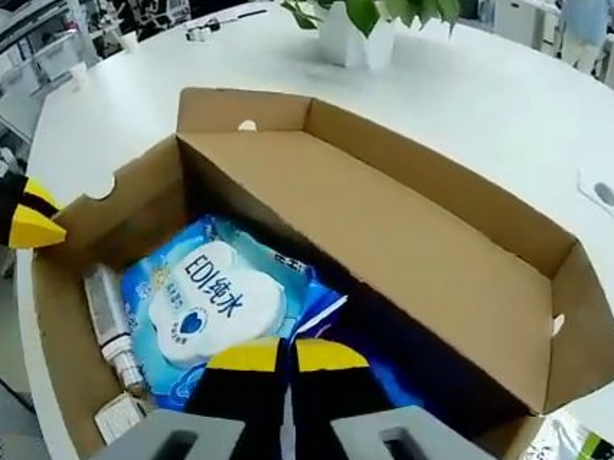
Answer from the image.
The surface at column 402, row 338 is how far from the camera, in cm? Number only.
12.2
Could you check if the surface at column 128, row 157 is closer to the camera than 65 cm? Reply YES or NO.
YES
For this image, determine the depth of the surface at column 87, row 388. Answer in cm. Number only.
12.3
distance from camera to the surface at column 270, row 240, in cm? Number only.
17.3
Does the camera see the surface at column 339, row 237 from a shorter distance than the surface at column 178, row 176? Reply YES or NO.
YES
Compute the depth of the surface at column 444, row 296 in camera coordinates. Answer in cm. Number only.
12.8
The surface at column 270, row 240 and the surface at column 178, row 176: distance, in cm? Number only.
11.9
